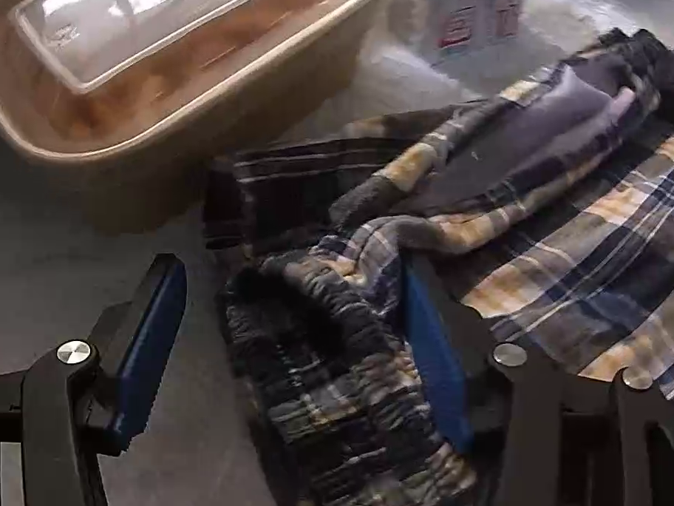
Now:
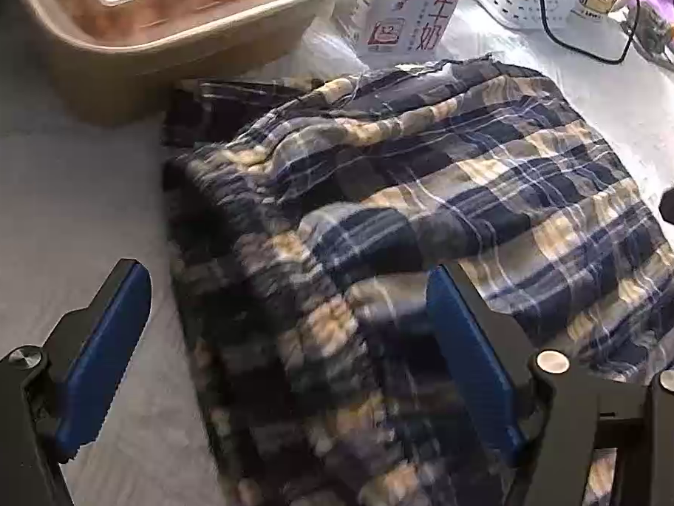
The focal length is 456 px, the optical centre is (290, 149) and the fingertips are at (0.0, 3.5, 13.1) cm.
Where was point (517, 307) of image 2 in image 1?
out of view
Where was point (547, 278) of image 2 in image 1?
out of view
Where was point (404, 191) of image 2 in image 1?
[522, 265]
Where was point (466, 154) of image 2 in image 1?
[596, 195]
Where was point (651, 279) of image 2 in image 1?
out of view
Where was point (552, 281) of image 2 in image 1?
out of view
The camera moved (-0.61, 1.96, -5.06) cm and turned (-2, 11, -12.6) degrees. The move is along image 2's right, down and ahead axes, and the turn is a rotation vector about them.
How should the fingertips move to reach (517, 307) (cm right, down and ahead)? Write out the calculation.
In image 1: out of view, so can't triangulate
Estimated depth ~ 12.7 cm
Right of the camera ~ 7.3 cm
Down from the camera ~ 5.1 cm
Offset = (right, down, depth) - fingertips = (7.3, 5.1, 12.7) - (0.0, 3.5, 13.1) = (7.3, 1.6, -0.4) cm
If I closed now, would that point be between the fingertips? no
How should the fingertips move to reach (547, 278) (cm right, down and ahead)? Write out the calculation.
In image 1: out of view, so can't triangulate
Estimated depth ~ 13.6 cm
Right of the camera ~ 9.0 cm
Down from the camera ~ 4.5 cm
Offset = (right, down, depth) - fingertips = (9.0, 4.5, 13.6) - (0.0, 3.5, 13.1) = (9.0, 1.0, 0.5) cm
If I closed now, would that point be between the fingertips? no
